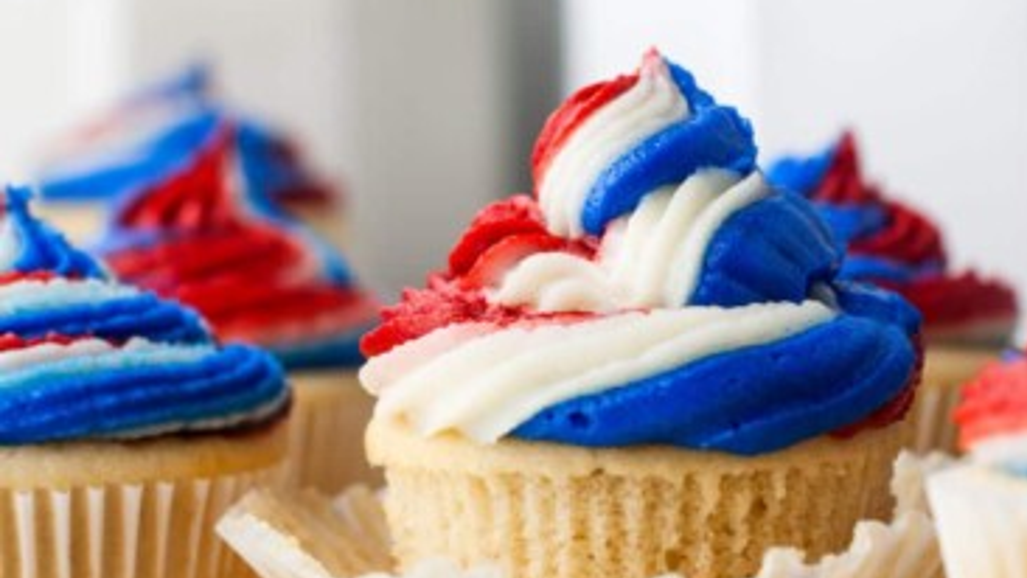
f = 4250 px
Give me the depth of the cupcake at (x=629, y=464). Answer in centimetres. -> Approximately 50.9 centimetres.
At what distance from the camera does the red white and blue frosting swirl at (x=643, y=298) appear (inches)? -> That's 20.3 inches.
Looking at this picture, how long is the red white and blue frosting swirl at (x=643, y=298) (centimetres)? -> About 6.4 centimetres.
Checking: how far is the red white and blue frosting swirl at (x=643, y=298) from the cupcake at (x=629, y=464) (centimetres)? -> Somewhere around 2.1 centimetres.
